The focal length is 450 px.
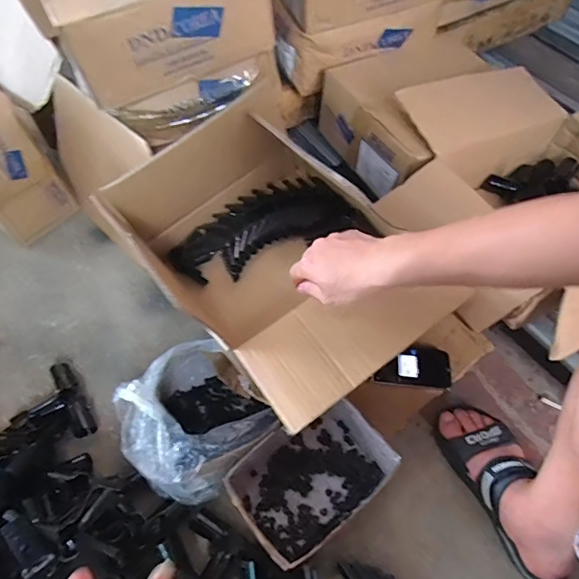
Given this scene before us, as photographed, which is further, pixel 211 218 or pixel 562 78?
pixel 562 78

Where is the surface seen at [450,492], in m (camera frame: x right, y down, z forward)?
(0.241, 0.305, 0.673)

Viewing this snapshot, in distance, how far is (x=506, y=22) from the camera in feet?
3.67

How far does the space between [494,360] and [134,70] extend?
2.529 ft

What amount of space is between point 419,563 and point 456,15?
108.9 centimetres

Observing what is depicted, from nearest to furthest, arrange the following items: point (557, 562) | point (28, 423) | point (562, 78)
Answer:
point (557, 562), point (28, 423), point (562, 78)

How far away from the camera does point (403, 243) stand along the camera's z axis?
0.44 metres

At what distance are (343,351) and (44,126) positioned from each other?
935 mm

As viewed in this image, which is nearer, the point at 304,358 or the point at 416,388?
the point at 304,358

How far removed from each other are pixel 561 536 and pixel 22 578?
2.023ft

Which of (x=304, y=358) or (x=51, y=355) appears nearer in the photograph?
(x=304, y=358)

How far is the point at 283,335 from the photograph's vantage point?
0.60m

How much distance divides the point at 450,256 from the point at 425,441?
426 mm

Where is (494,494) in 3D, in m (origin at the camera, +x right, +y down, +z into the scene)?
(0.283, 0.282, 0.618)

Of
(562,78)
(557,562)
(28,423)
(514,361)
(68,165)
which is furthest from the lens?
(562,78)

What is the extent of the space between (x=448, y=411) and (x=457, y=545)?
190 mm

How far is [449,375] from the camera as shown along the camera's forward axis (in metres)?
0.77

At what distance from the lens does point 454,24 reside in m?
1.02

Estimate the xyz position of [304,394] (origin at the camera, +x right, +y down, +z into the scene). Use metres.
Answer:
(0.019, 0.133, 0.566)

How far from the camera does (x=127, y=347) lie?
2.638 feet

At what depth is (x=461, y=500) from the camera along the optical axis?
2.194 feet

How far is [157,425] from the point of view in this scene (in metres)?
0.62

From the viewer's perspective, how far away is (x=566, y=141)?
859 mm
